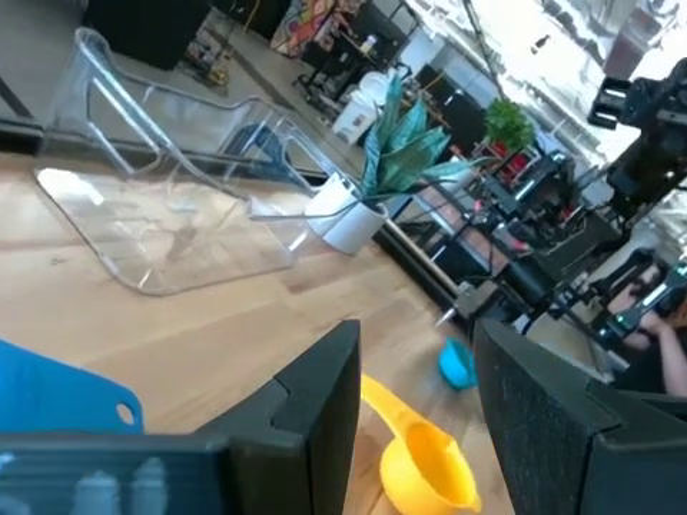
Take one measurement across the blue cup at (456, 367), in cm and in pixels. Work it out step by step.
Real size ≈ 6.3 cm
Edge pixels: (451, 337), (461, 389)
Apparent size = sqrt((461 - 451)^2 + (389 - 337)^2) = 53 px
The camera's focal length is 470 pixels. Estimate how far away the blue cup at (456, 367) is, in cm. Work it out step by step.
Depth = focal length * real size / apparent size = 470 * 6.3 / 53 = 55.9 cm
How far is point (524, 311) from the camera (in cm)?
71.4
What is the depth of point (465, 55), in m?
3.909
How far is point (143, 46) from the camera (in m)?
3.156
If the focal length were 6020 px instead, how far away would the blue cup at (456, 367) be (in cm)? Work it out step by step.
Depth = focal length * real size / apparent size = 6020 * 6.3 / 53 = 715.6 cm
